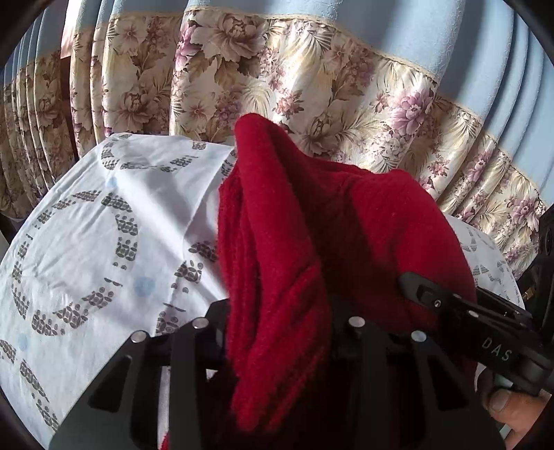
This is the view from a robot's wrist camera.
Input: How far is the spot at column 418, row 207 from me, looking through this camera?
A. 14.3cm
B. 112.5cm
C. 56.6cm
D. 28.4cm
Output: A
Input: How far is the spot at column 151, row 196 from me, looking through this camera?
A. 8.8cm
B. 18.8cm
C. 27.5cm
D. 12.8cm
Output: B
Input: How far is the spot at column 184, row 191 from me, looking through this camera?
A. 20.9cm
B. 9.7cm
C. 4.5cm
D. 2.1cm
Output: A
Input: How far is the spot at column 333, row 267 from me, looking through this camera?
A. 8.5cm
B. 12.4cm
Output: B
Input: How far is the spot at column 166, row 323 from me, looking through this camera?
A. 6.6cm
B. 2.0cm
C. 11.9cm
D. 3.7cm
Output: C
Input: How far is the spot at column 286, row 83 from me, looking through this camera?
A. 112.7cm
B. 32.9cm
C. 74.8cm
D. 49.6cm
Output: B
